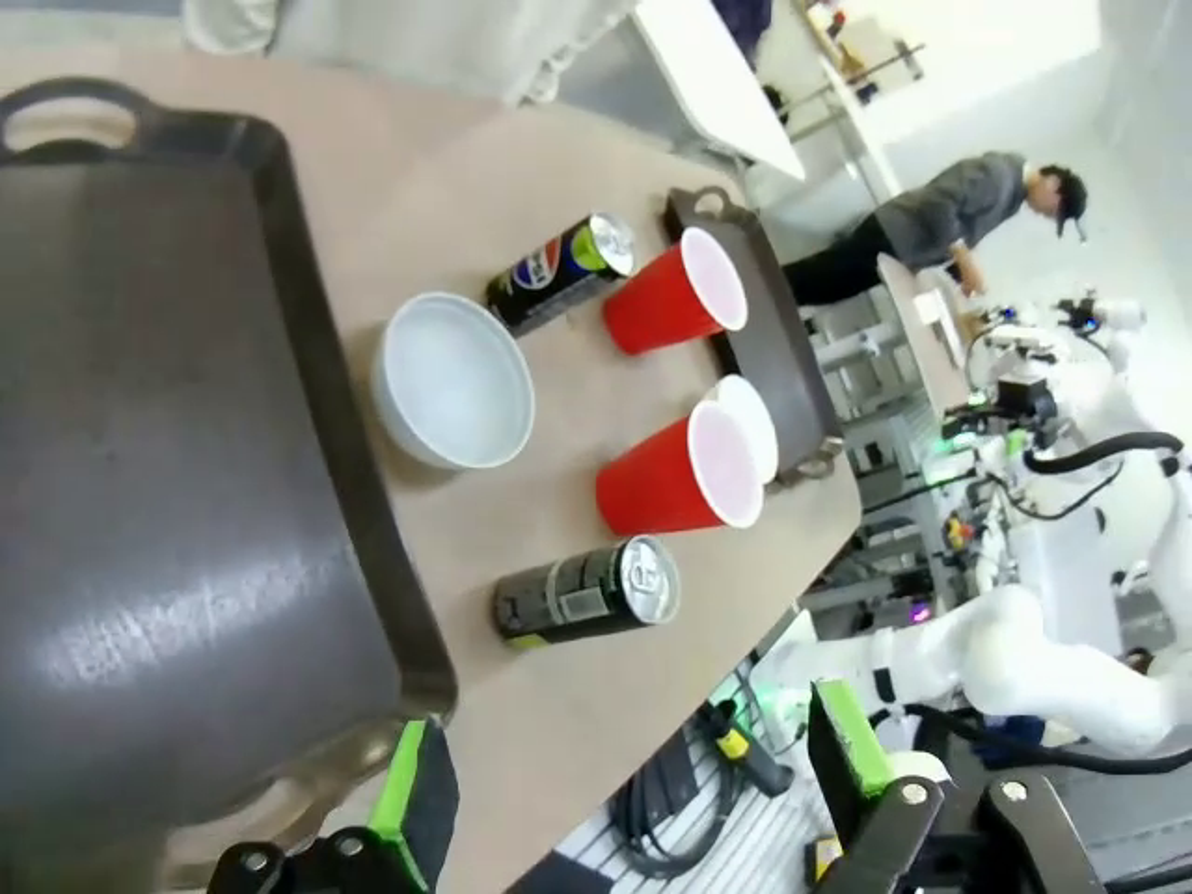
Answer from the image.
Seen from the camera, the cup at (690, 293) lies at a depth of 55.6 centimetres.
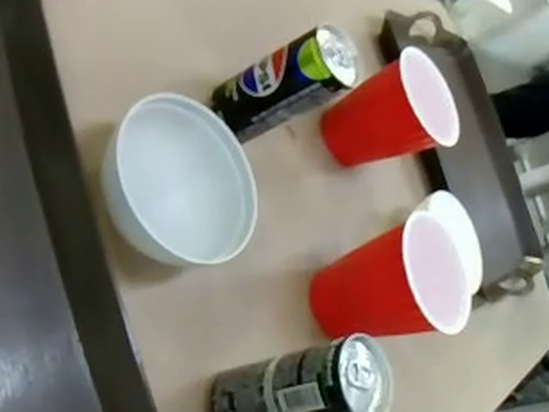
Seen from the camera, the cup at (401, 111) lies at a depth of 55.6 centimetres.
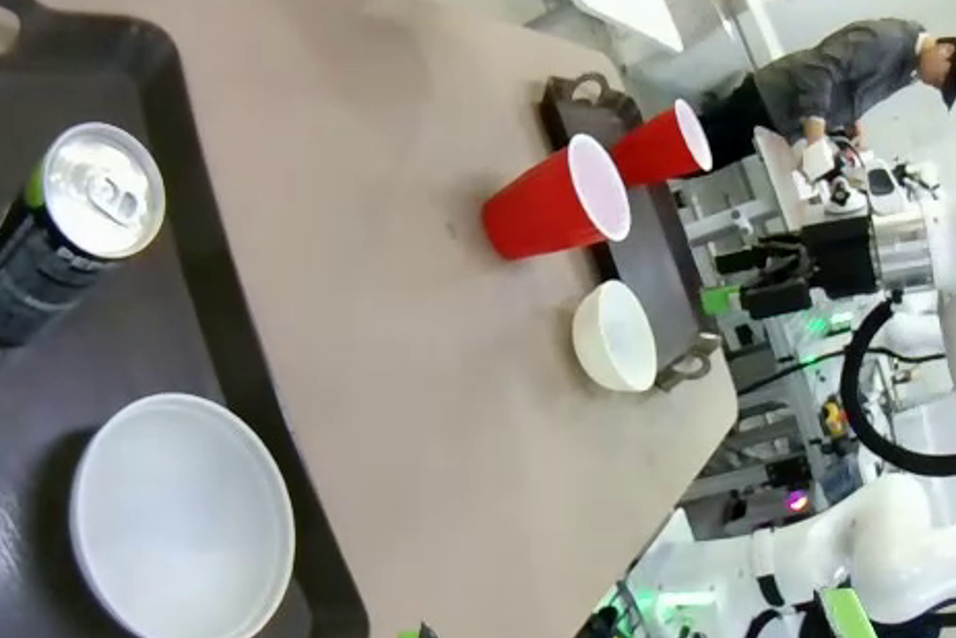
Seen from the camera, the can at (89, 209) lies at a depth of 21.2 centimetres.
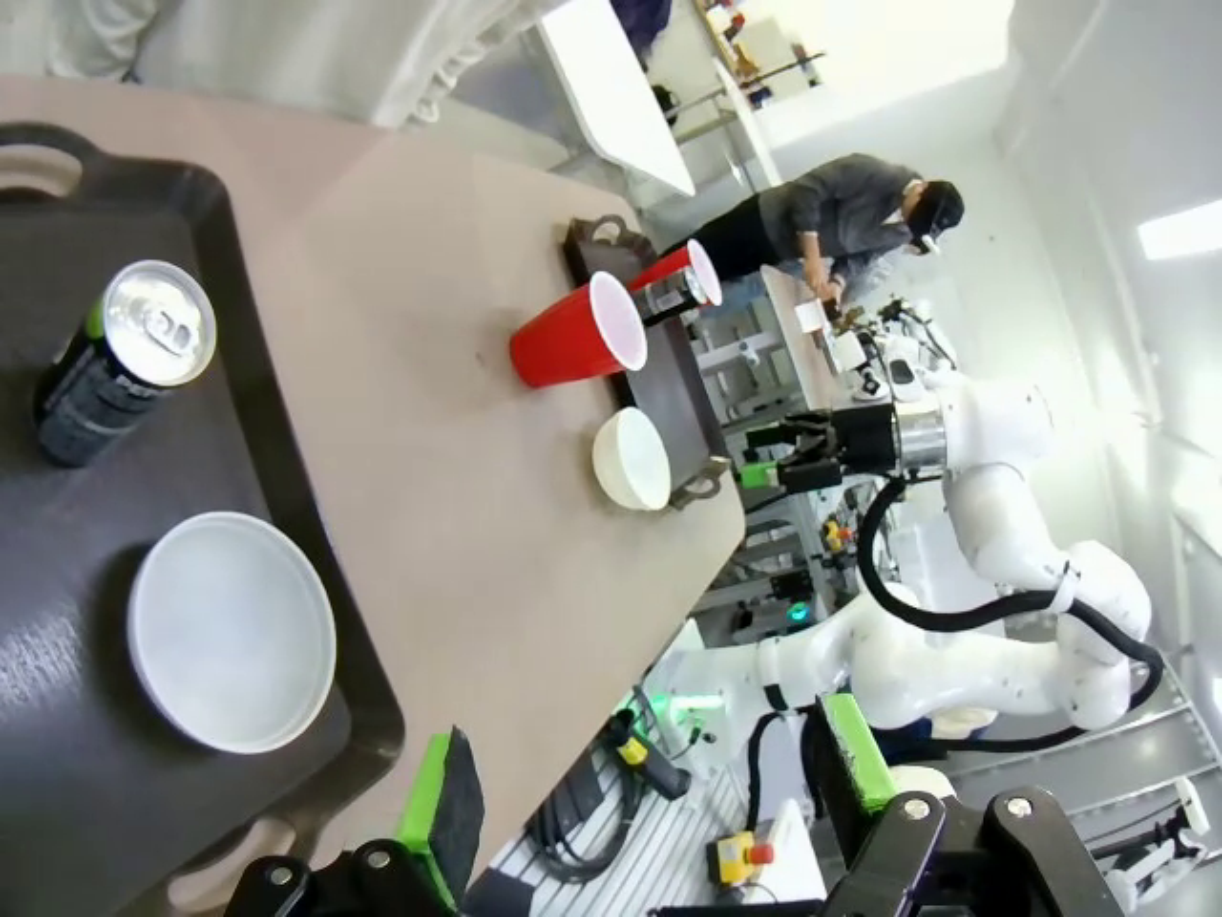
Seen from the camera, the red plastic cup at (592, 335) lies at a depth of 61.4 centimetres.
